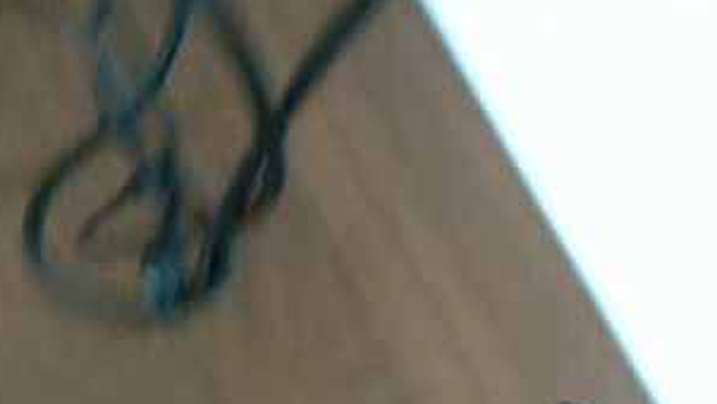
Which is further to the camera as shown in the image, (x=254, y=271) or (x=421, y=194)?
(x=421, y=194)

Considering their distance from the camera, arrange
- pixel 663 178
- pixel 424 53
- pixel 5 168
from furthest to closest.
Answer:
pixel 424 53 > pixel 663 178 > pixel 5 168

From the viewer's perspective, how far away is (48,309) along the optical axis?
1.315 ft

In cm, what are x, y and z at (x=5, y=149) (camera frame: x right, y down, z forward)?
(-20.0, -2.9, 41.6)

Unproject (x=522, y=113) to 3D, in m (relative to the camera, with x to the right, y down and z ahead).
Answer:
(0.104, -0.059, 0.525)

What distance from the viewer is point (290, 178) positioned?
18.90 inches

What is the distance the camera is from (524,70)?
19.97 inches

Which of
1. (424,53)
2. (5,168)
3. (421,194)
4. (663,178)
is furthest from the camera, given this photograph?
(424,53)

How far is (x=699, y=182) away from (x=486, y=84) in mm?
154

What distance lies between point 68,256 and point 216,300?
8.6 cm

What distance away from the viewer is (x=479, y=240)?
519 mm

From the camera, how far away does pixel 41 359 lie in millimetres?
392

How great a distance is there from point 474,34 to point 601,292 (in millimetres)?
188

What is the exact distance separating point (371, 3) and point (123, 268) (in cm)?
25.4

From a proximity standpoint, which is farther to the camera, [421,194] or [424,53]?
[424,53]

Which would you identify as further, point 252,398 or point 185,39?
point 185,39

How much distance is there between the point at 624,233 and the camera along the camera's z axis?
49.6 centimetres

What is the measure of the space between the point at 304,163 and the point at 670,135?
0.20 metres

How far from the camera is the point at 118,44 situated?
46.2 centimetres

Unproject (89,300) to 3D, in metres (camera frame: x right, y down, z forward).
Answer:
(-0.147, 0.054, 0.411)

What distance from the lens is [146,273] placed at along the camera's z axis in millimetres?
428

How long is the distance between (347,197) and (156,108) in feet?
0.43

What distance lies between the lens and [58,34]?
44.9 centimetres
